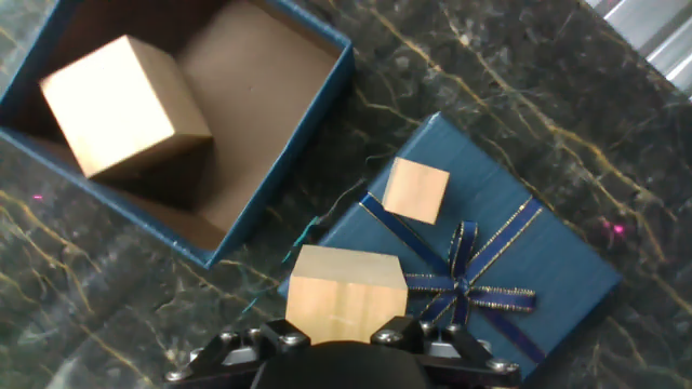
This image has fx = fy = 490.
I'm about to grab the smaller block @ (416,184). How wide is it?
31 millimetres

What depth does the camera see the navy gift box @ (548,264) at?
295 millimetres

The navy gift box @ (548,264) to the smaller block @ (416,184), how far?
100 millimetres

